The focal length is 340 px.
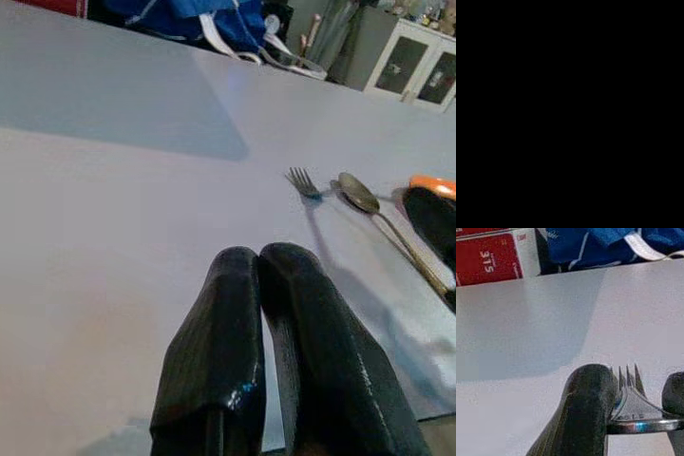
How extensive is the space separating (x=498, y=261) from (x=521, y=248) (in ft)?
0.171

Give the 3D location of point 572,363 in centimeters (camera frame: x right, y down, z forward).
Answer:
(0.3, 1.8, 29.0)

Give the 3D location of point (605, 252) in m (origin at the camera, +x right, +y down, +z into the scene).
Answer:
(0.076, -0.188, 0.729)

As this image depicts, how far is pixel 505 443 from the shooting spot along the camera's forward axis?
20.3 cm

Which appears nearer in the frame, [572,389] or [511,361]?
[572,389]

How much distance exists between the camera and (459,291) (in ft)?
2.260

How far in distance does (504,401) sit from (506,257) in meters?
0.512

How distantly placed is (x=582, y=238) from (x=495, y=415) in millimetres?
578

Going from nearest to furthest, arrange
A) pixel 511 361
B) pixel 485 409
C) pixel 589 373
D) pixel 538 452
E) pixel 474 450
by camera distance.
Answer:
pixel 538 452, pixel 589 373, pixel 474 450, pixel 485 409, pixel 511 361

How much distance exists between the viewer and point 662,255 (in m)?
0.686

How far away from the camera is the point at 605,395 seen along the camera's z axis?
0.082 m

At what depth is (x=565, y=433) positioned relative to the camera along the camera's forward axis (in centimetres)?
6.6

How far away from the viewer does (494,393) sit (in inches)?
10.48

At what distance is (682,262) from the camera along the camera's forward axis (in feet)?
1.866

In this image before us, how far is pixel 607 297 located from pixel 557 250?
0.359m

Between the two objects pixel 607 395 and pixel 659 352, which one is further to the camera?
pixel 659 352

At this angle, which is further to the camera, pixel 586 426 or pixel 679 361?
pixel 679 361

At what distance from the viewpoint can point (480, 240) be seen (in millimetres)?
710

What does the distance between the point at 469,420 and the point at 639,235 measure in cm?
59.4

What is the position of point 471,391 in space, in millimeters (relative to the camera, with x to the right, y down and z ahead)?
(-76, 39, 277)

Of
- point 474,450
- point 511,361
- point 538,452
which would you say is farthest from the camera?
point 511,361

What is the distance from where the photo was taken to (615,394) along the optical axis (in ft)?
0.301

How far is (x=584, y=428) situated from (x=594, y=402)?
1.0 centimetres
